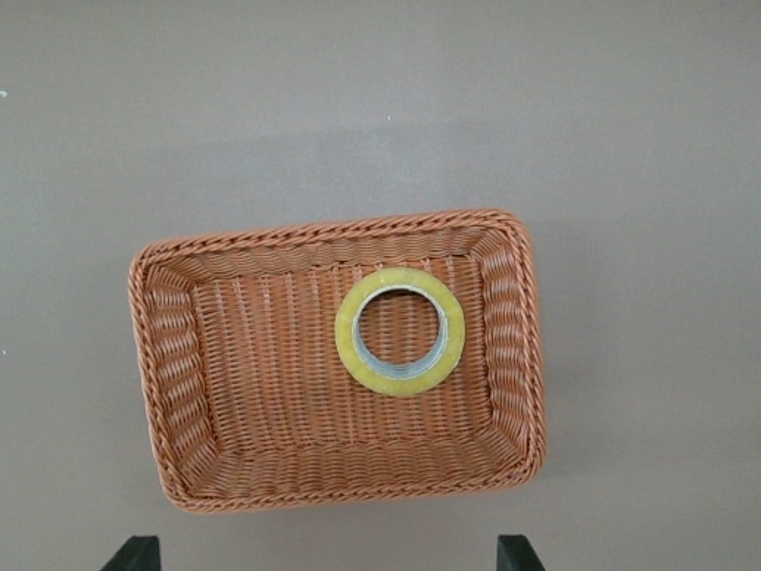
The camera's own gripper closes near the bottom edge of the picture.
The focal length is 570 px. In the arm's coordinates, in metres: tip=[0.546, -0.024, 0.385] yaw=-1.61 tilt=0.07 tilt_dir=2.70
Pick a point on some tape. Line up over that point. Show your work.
Tape: at (345, 337)
Where the gripper would land: (367, 337)
Error right in the picture ≈ -0.017 m
Error up in the picture ≈ 0.009 m
Picture right, in the arm's axes = (cos(yaw), sin(yaw)) = (cos(-1.61), sin(-1.61)) = (-0.039, -0.999)
Picture up, in the arm's axes = (-sin(yaw), cos(yaw)) = (0.999, -0.039)
Move = error right · picture right + error up · picture up = -0.017 · (-0.039, -0.999) + 0.009 · (0.999, -0.039) = (0.010, 0.017) m
Goal = tip + move = (0.546, -0.024) + (0.010, 0.017) = (0.556, -0.007) m
Distance to move = √(0.010² + 0.017²) = 0.01972 m
Lined up to begin with (within 0.02 m)? 0.01972 < 0.02, so yes
